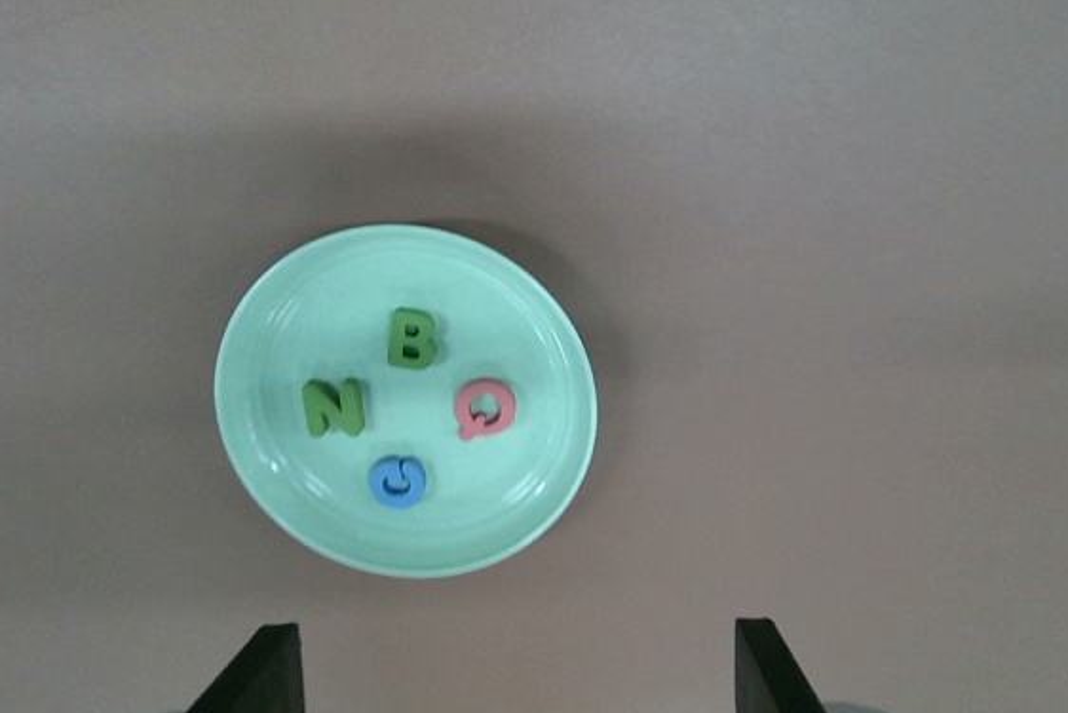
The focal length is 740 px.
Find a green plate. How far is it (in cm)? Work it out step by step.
Pixel: (316, 324)
Edge pixels: (215, 401), (595, 401)
Apparent size = 595 - 215 = 380 px
True size: about 19.6 cm
Depth = focal length * true size / apparent size = 740 * 19.6 / 380 = 38.2 cm
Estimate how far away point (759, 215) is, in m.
0.374
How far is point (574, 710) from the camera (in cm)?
48.3
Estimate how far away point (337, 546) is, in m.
0.414
